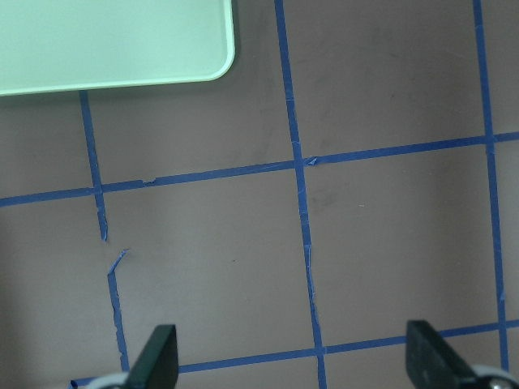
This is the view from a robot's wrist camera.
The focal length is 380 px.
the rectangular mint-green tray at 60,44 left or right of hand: left
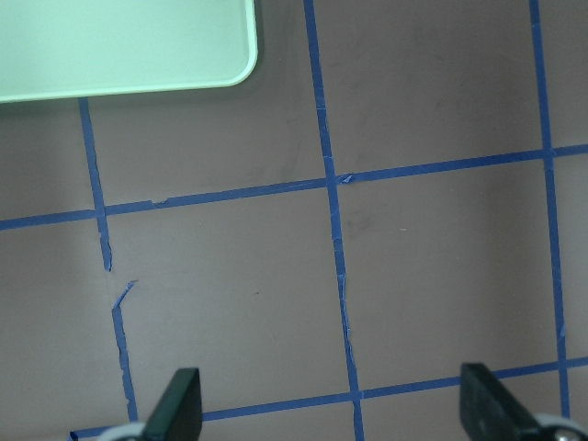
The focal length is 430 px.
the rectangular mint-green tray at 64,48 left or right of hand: left
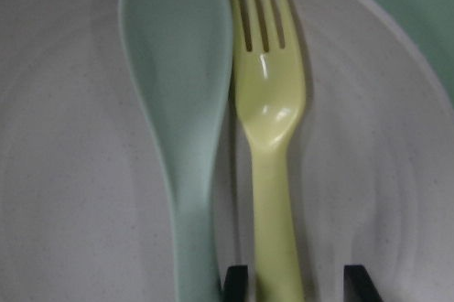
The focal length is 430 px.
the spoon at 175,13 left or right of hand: left
